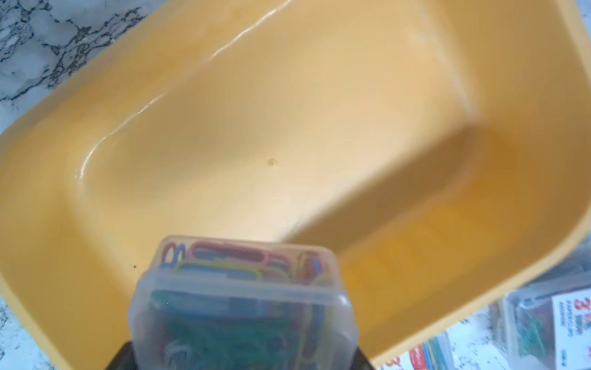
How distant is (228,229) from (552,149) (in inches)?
6.08

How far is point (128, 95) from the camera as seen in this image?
0.172m

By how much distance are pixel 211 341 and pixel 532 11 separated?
0.154 m

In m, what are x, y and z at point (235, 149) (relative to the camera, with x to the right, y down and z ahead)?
(-0.034, -0.018, 0.195)

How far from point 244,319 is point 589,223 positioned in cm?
15.4

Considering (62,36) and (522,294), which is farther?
(522,294)

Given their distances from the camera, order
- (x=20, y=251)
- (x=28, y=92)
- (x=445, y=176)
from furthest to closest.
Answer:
(x=445, y=176), (x=28, y=92), (x=20, y=251)

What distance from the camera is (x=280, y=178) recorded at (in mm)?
203

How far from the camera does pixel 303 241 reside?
0.708 feet

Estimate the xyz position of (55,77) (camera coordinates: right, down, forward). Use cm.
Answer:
(-12.9, -5.4, 17.1)

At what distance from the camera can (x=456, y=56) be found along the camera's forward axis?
197 mm

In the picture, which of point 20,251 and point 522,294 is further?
point 522,294

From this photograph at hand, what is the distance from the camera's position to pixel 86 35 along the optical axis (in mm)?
168

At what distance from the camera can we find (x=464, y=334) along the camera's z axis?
25.4 centimetres

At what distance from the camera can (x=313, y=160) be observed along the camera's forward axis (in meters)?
0.203

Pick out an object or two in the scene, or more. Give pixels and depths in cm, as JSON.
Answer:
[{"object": "storage box", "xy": [542, 9], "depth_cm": 14.2}]

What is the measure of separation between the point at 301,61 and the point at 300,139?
39 millimetres

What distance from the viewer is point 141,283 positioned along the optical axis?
0.073 m
